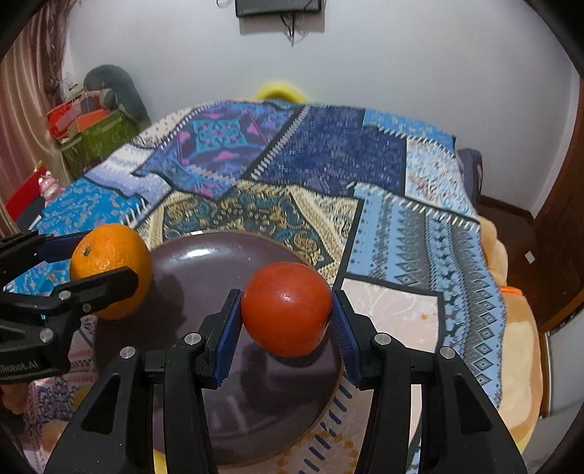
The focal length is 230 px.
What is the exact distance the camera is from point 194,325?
0.521 ft

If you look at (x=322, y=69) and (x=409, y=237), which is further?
(x=322, y=69)

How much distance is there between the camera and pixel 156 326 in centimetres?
15.3

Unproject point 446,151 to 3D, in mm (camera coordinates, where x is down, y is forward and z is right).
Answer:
(-156, 295, 282)

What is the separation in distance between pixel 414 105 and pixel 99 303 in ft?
4.330

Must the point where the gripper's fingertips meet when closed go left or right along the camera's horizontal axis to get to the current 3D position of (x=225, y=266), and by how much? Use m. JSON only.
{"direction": "left", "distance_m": 0.053}

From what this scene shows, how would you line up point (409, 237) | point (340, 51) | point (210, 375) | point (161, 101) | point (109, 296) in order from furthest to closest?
point (161, 101) → point (340, 51) → point (409, 237) → point (109, 296) → point (210, 375)

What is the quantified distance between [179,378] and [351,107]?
486mm

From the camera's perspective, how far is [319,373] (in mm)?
127

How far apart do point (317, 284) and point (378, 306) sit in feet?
0.309

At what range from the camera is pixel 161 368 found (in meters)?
0.064

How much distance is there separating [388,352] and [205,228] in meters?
0.221

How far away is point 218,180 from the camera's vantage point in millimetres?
294

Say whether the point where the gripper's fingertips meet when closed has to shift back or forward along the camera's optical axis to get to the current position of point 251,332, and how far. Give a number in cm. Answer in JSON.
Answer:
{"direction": "back", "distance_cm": 2.5}

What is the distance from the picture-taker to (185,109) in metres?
0.394

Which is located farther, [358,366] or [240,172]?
[240,172]

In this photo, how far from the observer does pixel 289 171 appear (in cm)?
29.6

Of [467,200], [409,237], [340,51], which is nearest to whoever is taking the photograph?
[409,237]

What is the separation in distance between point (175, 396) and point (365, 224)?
9.03 inches

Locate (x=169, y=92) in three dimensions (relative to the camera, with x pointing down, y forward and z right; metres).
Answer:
(-0.901, 1.011, -0.694)

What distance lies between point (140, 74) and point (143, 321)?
155.7cm

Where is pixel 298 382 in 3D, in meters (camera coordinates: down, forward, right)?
(0.092, 0.126, 0.008)

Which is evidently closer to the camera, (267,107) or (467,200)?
(467,200)

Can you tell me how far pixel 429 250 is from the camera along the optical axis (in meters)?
0.209

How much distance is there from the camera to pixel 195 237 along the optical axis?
202 millimetres

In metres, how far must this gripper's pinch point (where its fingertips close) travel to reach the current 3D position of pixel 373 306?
0.084

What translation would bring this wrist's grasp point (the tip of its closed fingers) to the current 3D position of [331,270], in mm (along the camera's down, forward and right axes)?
(-10, 72, 41)
